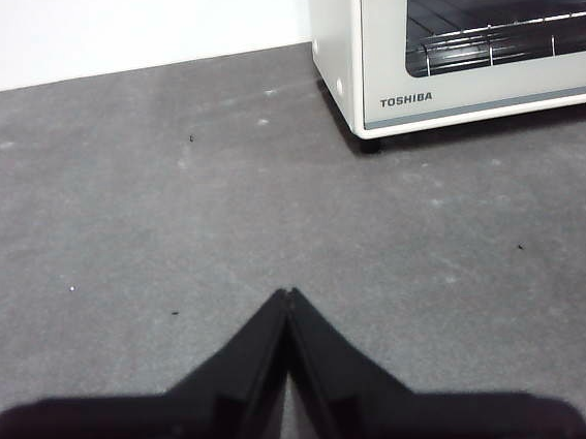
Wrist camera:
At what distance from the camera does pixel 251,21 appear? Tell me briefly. Pixel 251,21 has a depth from the camera of 65.2 cm.
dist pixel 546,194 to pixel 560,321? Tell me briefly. The straight-line distance between pixel 546,194 and pixel 560,321 is 11.8 cm.
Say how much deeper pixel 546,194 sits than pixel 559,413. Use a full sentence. Along the optical axis, pixel 546,194 is offset behind pixel 559,413 by 27.8 cm.
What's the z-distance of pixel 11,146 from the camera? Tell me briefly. By my estimate, pixel 11,146 is 49.7 cm from the camera.
